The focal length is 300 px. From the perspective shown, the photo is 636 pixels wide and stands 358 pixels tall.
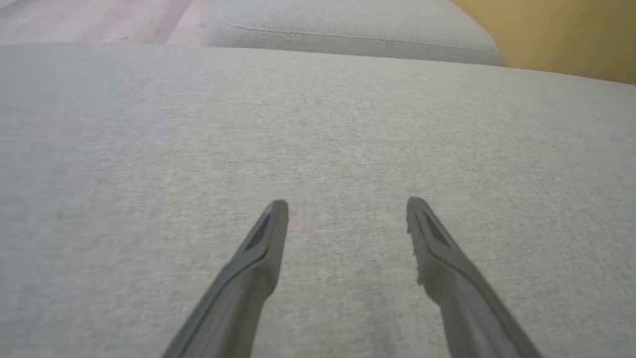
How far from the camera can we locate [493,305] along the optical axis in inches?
2.46

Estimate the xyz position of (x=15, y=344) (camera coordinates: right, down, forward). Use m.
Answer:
(-0.110, 0.060, 0.111)

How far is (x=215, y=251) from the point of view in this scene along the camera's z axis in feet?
0.460

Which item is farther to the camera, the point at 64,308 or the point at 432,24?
the point at 432,24

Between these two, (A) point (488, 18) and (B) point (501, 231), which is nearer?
(B) point (501, 231)

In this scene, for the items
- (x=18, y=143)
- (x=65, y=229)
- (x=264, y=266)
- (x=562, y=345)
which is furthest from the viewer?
(x=18, y=143)

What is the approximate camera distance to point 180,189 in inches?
6.46

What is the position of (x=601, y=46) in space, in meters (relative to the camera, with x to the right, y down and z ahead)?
(0.495, -0.234, 0.469)

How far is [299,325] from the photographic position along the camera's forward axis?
12.1cm

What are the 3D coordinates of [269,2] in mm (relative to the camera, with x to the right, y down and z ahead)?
(-80, -296, 510)

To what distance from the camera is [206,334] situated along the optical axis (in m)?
0.062

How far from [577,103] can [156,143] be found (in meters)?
0.379

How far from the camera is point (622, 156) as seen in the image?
216mm

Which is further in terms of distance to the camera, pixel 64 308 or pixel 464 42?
pixel 464 42

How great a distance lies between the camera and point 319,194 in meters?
0.167

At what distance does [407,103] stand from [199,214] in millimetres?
180

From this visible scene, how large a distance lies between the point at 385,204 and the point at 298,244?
5.3 centimetres

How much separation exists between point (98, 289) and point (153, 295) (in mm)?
22

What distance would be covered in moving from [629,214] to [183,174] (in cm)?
27.7

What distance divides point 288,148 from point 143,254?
0.095 m

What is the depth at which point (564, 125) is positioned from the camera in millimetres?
241

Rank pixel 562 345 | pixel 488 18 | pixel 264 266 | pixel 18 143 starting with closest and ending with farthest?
pixel 264 266
pixel 562 345
pixel 18 143
pixel 488 18

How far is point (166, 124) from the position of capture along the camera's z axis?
0.203 meters
